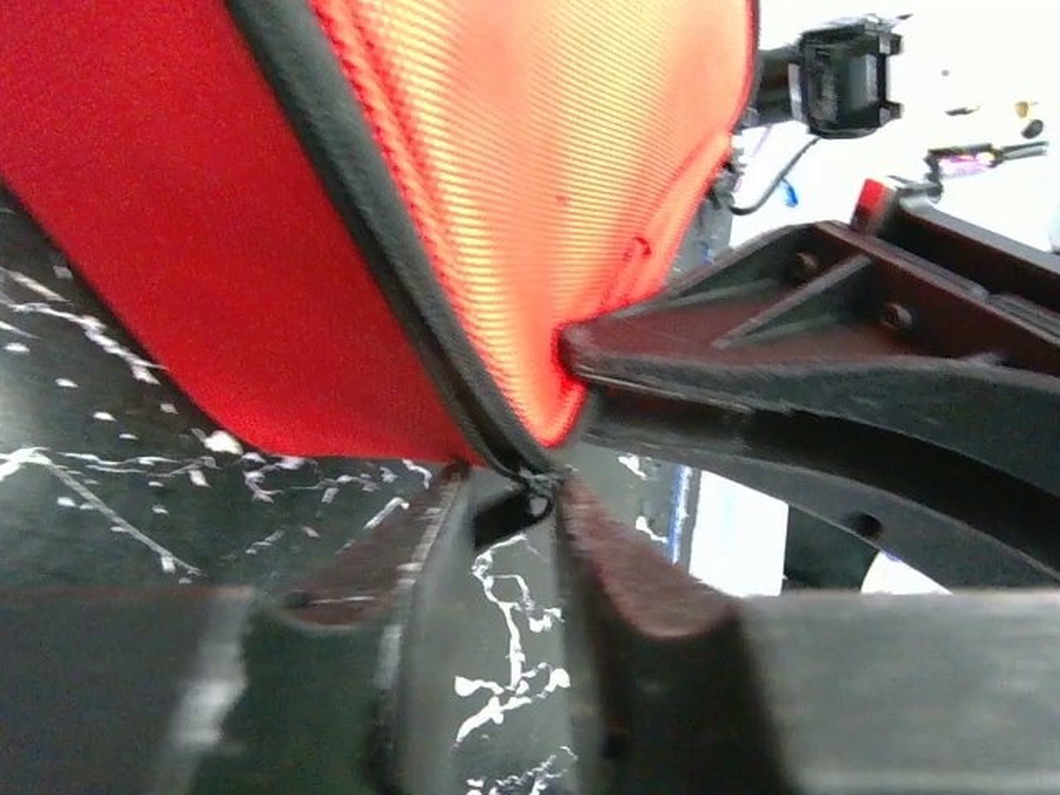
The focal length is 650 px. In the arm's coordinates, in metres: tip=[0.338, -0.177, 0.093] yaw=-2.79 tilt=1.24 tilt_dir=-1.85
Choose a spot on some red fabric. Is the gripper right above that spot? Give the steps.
Red fabric: pixel (149, 148)
Spot straight below the gripper: (288, 466)
Gap right in the picture ≈ -0.069 m
Gap up in the picture ≈ 0.059 m
Picture right, in the arm's axes = (cos(yaw), sin(yaw)) = (cos(-2.79), sin(-2.79)) = (-0.939, -0.344)
Picture up, in the arm's axes = (-sin(yaw), cos(yaw)) = (0.344, -0.939)
Move = gap right * picture right + gap up * picture up = -0.069 * (-0.939, -0.344) + 0.059 * (0.344, -0.939) = (0.085, -0.032) m
New position = tip + move = (0.338, -0.177) + (0.085, -0.032) = (0.423, -0.209) m
Length of the move = sqrt(0.085^2 + (-0.032)^2) = 0.091 m
Lined up (within 0.02 m)? 0.091 >= 0.02, so no
